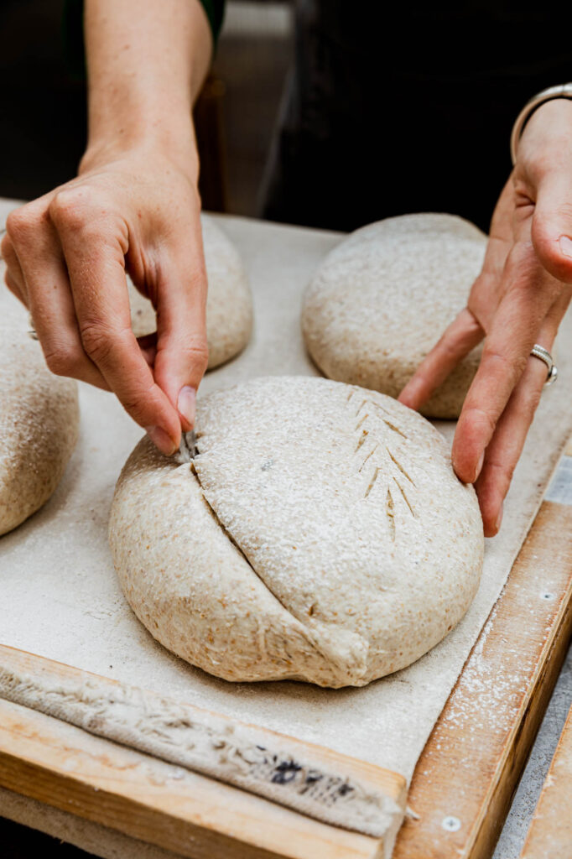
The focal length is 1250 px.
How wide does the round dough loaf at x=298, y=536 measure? My estimate is 20.0 cm.
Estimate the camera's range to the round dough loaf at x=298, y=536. It's roughly 65.8 cm from the lens.
